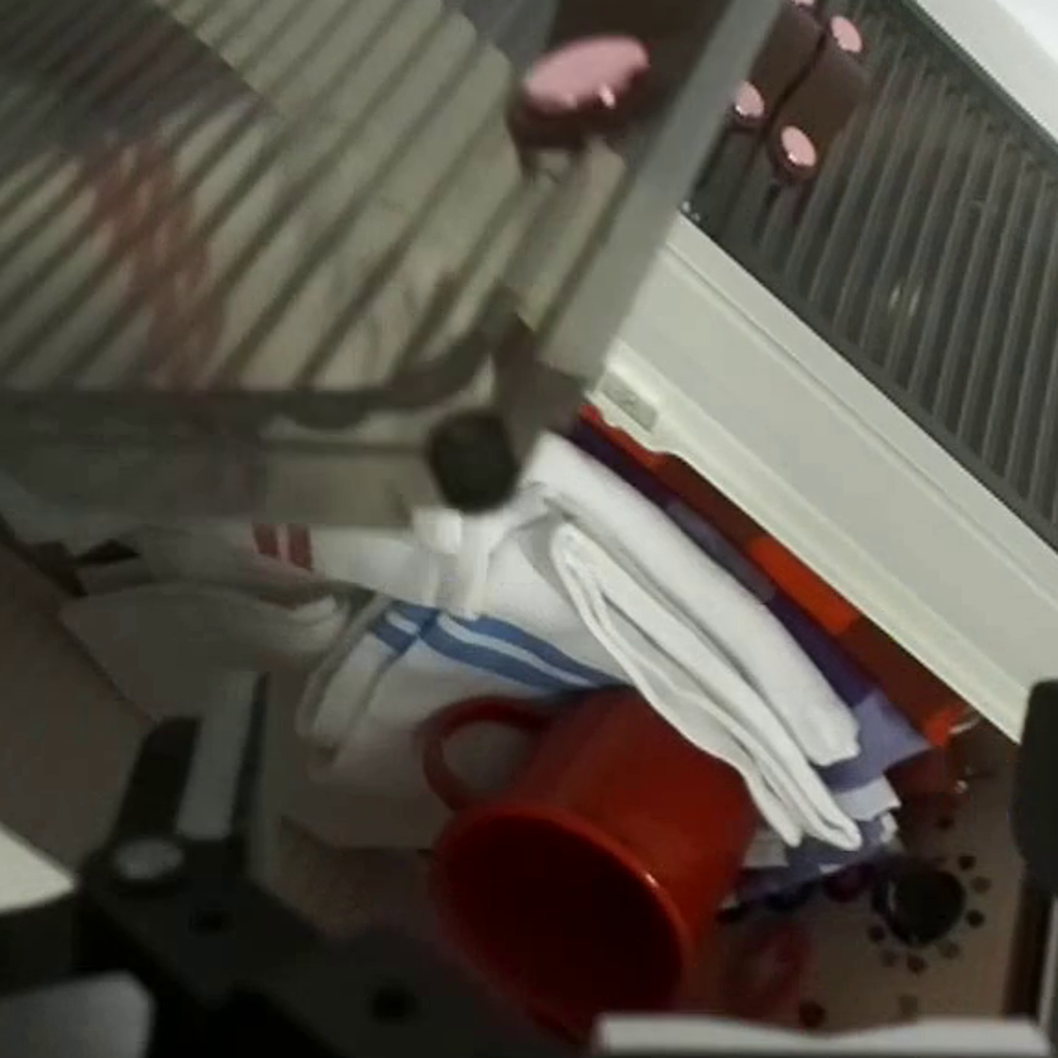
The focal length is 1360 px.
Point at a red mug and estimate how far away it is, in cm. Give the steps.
Pixel: (585, 866)
Edge pixels: (432, 876), (745, 848)
Span in the image = sqrt((745 - 432)^2 + (876 - 848)^2) = 314 px
Real span ≈ 9.9 cm
Distance from the camera = focal length * real span / span in the image = 1360 * 9.9 / 314 = 42.9 cm
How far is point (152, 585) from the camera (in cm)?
52.0
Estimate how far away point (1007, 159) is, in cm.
52.4
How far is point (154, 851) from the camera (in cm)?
11.7
